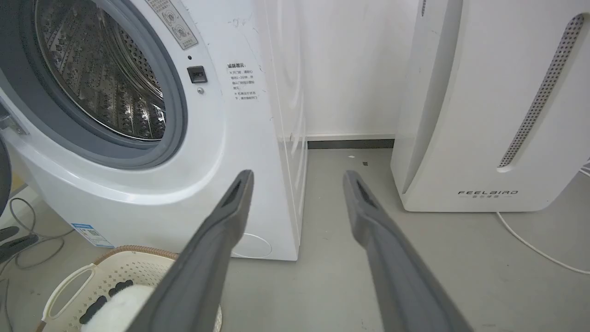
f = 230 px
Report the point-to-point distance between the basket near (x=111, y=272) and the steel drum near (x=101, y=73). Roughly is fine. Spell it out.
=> forty-six centimetres
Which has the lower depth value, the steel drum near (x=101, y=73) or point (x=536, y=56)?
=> point (x=536, y=56)
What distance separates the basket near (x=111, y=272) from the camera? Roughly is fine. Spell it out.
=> fifty centimetres
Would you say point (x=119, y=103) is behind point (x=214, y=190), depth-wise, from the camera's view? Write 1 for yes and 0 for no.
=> 1
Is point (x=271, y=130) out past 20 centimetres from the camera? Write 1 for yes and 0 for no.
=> 1
